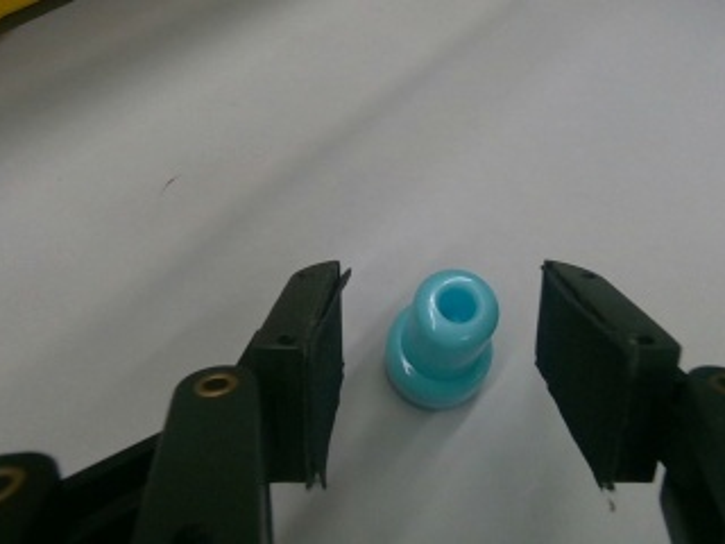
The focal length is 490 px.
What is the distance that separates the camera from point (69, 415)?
0.404 feet

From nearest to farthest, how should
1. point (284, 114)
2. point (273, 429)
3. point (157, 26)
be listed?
1. point (273, 429)
2. point (284, 114)
3. point (157, 26)

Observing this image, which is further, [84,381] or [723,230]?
[723,230]

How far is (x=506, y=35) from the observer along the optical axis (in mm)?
194

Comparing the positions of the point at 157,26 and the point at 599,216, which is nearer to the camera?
the point at 599,216

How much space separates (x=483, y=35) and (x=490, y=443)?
15.7 centimetres

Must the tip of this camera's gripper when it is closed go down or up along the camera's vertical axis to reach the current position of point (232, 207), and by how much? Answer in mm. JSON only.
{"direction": "up", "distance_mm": 27}

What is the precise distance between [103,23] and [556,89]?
0.173m

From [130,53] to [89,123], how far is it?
0.116 ft

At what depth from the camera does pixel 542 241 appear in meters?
0.149

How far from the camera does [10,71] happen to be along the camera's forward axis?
178 millimetres

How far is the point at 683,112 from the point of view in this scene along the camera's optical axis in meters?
0.176

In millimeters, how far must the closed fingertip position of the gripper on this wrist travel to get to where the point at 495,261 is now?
42

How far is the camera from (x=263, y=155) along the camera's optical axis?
0.163 metres

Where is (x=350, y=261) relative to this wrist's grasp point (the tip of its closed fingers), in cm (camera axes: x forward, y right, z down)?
(3.2, -1.9, -1.1)

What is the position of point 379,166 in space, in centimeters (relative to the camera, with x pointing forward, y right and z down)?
(16.1, 0.6, -3.4)

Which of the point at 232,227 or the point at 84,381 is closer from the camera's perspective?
the point at 84,381

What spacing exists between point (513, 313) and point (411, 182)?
0.053 meters

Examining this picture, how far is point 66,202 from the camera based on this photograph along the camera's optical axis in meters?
0.152

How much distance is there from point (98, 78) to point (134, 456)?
0.158m

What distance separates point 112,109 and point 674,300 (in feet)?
0.623

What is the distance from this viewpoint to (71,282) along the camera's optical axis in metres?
0.140

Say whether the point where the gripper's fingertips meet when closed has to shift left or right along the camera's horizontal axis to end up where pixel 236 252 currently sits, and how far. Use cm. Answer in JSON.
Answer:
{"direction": "left", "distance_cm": 5.2}

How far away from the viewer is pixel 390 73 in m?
0.182

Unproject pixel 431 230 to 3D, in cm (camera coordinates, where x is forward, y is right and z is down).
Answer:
(15.0, 2.1, -1.3)

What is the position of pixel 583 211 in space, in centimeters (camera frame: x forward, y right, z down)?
(15.4, 7.1, -1.9)

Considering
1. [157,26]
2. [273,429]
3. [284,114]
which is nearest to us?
[273,429]
